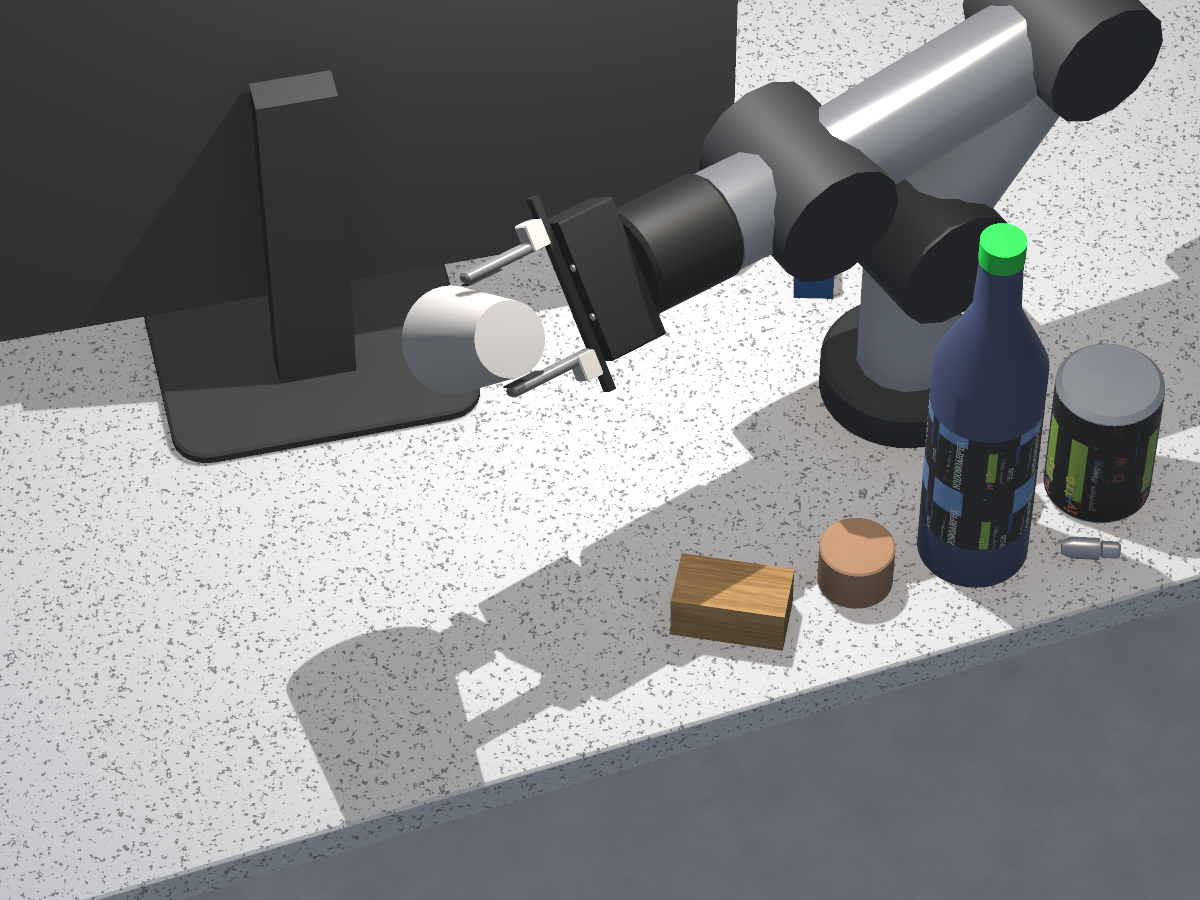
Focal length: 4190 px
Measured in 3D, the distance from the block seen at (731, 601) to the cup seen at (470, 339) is thirty centimetres.
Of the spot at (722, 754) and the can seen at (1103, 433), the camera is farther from the spot at (722, 754).
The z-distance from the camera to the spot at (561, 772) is two hundred seventy-six centimetres.
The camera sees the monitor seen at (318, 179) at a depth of two hundred eighty-one centimetres.
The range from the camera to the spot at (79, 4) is two hundred sixty-eight centimetres.
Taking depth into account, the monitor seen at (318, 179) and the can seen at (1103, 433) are fifty-five centimetres apart.
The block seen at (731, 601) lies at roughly two hundred seventy-nine centimetres from the camera.
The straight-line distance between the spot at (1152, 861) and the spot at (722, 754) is forty-one centimetres.
